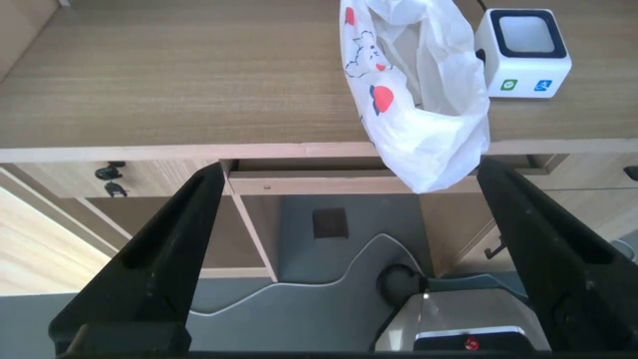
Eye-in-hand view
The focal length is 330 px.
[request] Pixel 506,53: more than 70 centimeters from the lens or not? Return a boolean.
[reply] false
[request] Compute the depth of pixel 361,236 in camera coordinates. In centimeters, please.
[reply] ~109.7 centimeters
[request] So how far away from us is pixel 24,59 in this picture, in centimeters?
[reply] ~49.6 centimeters
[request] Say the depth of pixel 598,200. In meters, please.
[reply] ~0.634 meters
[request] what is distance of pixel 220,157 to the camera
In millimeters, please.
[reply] ~425 millimeters
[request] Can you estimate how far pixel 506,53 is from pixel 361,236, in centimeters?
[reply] ~76.1 centimeters
